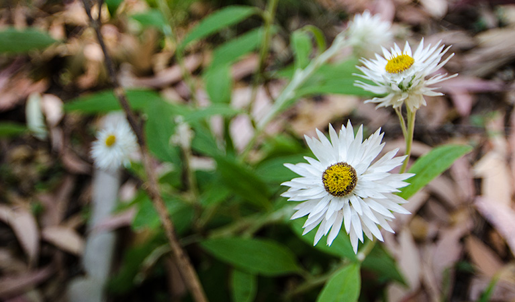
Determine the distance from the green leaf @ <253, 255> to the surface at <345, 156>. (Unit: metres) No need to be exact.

0.08 m or so.

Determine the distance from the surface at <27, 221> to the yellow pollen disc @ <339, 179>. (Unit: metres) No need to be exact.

0.22 m or so.

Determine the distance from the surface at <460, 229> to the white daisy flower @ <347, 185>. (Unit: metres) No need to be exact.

0.15 m or so.

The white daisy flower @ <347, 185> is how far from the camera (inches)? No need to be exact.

It's roughly 5 in from the lens.

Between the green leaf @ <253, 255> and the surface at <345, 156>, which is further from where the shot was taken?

The green leaf @ <253, 255> is further away.

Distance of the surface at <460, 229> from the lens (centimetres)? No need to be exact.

It's 24 cm away.

